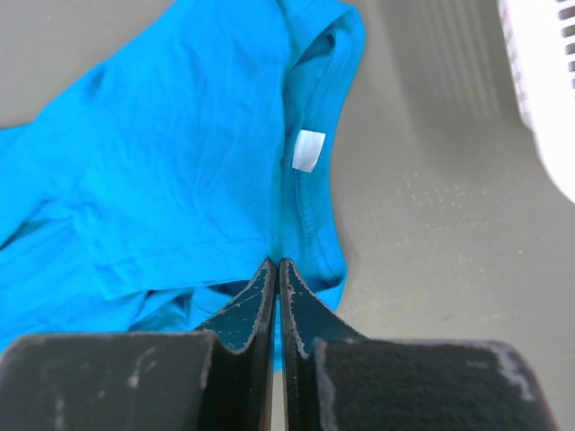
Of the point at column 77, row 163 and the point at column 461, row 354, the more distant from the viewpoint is the point at column 77, row 163.
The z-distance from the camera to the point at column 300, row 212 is 23 centimeters.
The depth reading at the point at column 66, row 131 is 25 centimeters.
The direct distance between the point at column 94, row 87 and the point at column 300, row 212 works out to 17 centimeters.
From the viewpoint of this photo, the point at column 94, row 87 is 24 centimeters away.
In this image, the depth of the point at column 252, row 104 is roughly 22 centimeters.
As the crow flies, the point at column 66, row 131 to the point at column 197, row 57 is 11 centimeters.
